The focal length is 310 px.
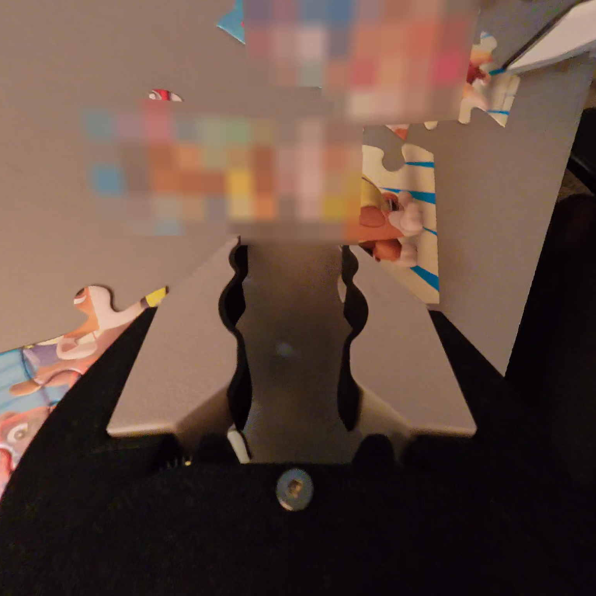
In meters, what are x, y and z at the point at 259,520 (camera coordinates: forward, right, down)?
(0.049, -0.006, 0.033)

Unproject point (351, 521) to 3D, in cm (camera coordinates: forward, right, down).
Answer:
(4.9, 0.8, 3.3)

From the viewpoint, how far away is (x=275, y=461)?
0.15 m

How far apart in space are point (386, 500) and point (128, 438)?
0.05m

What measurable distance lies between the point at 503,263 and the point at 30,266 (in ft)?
0.80

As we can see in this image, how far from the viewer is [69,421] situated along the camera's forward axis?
0.216ft

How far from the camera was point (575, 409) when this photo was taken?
166 millimetres

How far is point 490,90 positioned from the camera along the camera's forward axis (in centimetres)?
19.0

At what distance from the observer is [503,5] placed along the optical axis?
0.638 feet

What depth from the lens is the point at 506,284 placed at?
0.19 meters

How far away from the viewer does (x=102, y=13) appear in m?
0.14

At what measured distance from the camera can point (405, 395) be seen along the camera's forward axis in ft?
0.23

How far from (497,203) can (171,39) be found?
203 millimetres

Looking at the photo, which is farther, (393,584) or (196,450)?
(196,450)

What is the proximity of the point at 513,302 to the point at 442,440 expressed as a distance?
0.535 ft

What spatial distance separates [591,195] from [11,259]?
18.33 inches

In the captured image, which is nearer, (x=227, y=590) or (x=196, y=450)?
(x=227, y=590)

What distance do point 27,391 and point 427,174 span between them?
22.0 centimetres

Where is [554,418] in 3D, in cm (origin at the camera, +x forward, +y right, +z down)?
(17.2, 13.8, 6.4)

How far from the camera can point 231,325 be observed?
3.52 inches
